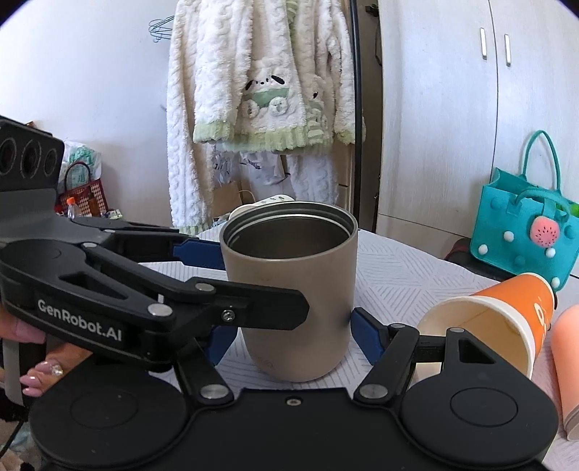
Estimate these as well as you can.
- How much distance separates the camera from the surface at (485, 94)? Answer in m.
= 0.493
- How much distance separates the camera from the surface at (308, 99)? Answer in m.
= 0.620
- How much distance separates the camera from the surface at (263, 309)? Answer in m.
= 0.104
